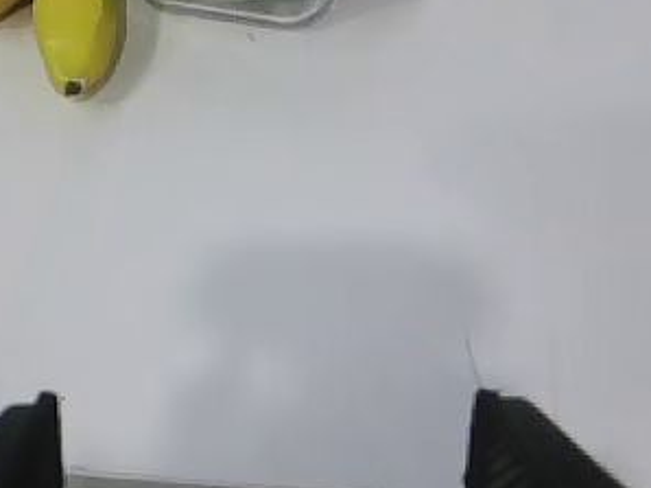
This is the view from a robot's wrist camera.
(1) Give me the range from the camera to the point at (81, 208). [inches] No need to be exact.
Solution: 16 in
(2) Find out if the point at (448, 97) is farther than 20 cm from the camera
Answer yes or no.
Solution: yes
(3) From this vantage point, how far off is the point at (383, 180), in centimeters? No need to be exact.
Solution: 40 cm
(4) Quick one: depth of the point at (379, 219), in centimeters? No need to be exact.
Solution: 39 cm
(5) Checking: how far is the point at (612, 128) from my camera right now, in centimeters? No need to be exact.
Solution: 41 cm
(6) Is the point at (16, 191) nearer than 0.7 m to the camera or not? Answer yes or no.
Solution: yes
